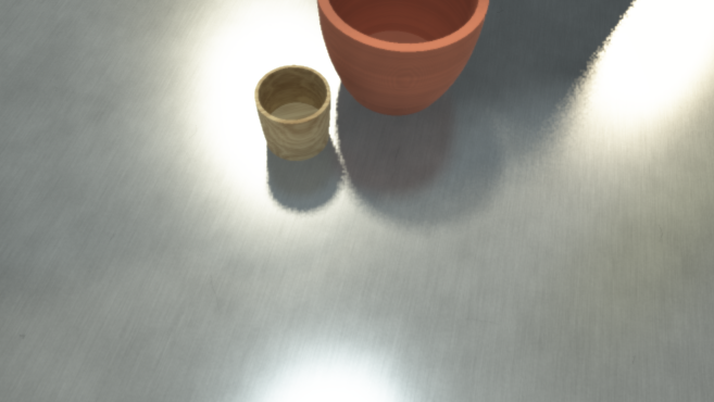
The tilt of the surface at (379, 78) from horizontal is 83°.
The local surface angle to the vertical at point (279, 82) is 2°.
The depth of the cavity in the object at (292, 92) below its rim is 1 inch.
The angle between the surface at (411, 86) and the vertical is 9°.
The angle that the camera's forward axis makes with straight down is 30°.
